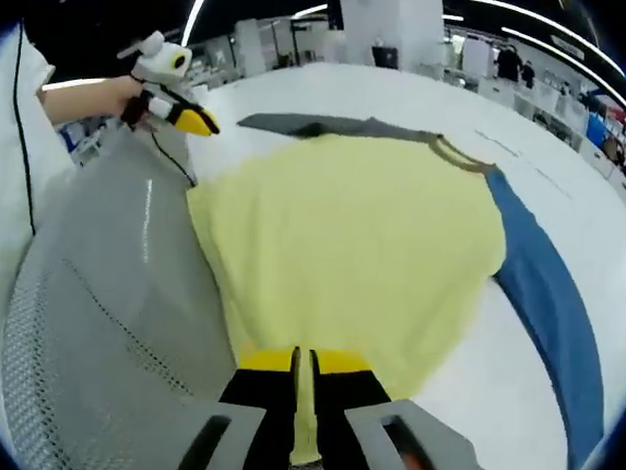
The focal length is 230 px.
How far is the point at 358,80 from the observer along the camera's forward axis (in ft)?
2.625

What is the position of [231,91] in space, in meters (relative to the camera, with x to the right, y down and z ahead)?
(-0.438, -0.795, 1.038)

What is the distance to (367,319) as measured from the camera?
165 mm

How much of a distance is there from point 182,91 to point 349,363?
397 mm

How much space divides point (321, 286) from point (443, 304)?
10.3 cm

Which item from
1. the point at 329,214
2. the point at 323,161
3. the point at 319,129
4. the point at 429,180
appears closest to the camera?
the point at 329,214

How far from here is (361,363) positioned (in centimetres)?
8.3

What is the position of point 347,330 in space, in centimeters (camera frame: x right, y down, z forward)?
(2.6, 7.1, 16.1)

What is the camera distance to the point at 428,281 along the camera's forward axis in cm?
17.9

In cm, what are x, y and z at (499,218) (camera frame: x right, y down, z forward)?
(22.7, -2.3, 21.3)

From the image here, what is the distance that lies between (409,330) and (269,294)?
117 millimetres

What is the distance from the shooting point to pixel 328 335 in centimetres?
16.1

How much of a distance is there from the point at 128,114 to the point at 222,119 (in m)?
0.405

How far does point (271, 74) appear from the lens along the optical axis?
1257mm

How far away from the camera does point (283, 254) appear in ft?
0.718

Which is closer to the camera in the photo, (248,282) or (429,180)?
(248,282)

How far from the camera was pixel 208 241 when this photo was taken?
0.814 feet

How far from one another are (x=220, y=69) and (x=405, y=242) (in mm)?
6104

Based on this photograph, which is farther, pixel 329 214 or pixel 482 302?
pixel 329 214

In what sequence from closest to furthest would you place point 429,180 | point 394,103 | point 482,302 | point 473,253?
point 482,302 → point 473,253 → point 429,180 → point 394,103

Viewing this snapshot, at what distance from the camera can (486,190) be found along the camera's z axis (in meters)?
0.250

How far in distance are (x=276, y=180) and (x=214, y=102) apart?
0.890 metres

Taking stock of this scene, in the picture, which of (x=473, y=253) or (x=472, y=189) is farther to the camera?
(x=472, y=189)
